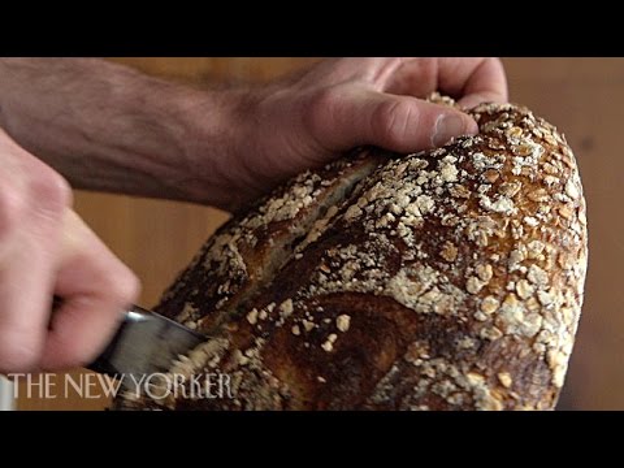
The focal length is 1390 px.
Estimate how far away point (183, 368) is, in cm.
72.3
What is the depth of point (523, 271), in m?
0.690
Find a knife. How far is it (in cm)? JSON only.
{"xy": [144, 345], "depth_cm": 70.9}
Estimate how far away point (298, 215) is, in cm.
78.2
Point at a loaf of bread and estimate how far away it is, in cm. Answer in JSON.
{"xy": [398, 280], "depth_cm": 69.9}
